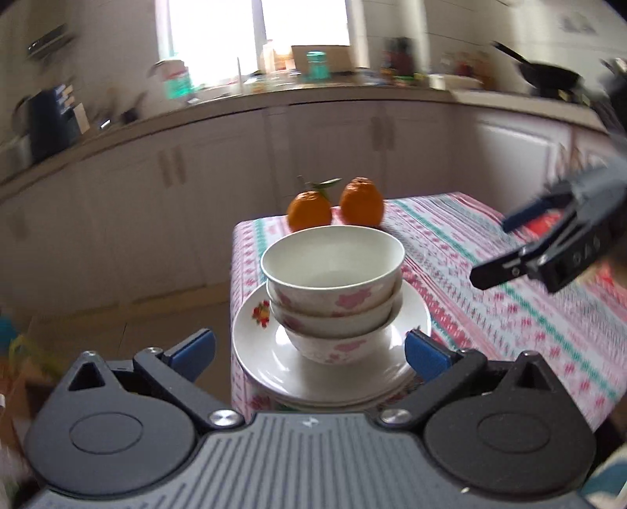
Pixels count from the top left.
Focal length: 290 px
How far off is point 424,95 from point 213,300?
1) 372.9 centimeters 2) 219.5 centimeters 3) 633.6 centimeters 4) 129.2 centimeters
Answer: 4
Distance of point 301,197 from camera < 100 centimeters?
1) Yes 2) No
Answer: 1
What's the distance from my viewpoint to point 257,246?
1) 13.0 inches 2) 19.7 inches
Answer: 2
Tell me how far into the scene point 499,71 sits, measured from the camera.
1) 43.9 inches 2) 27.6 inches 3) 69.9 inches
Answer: 1
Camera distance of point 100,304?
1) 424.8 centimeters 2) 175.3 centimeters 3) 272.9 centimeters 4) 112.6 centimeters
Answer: 4
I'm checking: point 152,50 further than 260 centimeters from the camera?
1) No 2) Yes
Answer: 1
